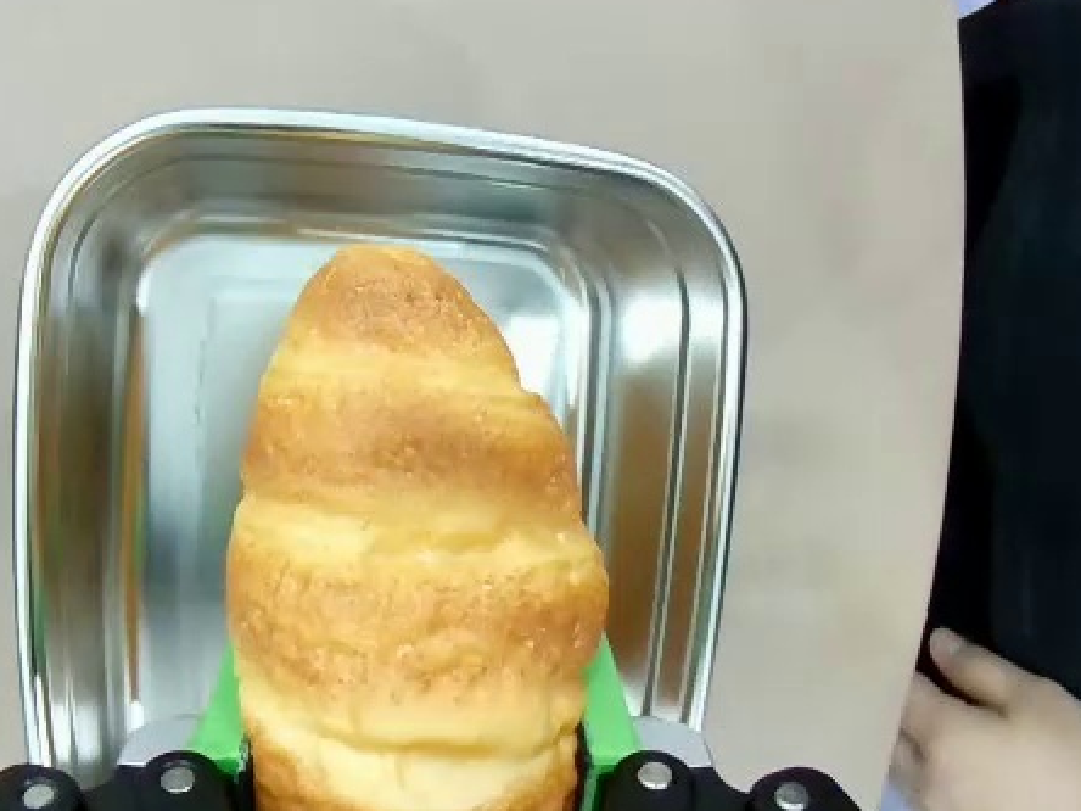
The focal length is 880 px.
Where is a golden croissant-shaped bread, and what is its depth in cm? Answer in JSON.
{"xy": [410, 590], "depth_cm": 9.9}
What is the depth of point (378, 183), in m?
0.162
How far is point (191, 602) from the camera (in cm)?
19.1
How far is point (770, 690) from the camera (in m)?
0.228
